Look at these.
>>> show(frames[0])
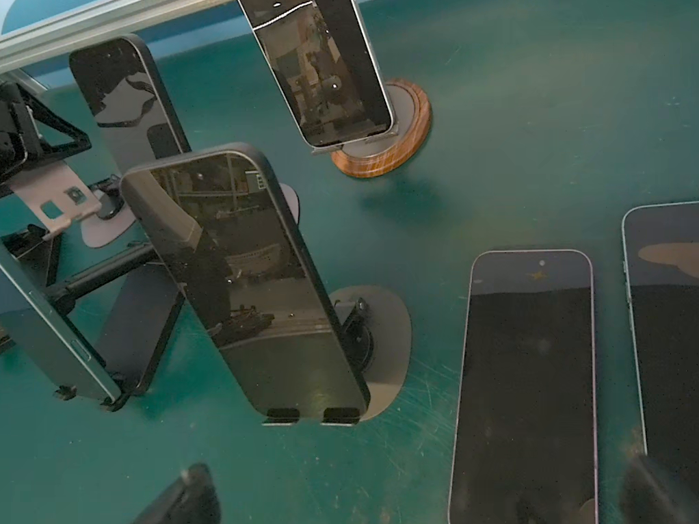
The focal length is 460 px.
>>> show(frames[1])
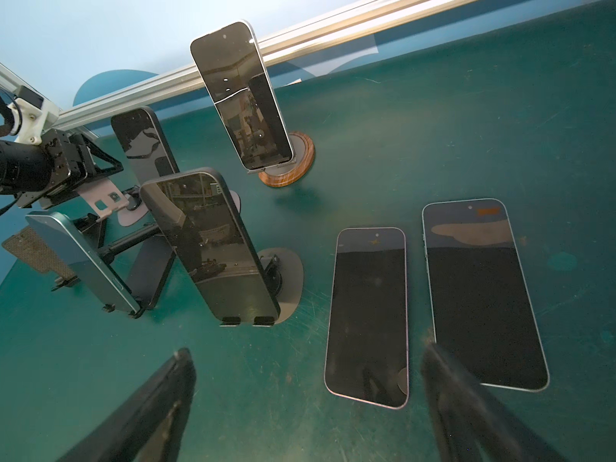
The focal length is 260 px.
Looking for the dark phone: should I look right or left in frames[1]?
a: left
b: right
a

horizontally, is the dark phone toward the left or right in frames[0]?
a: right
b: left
b

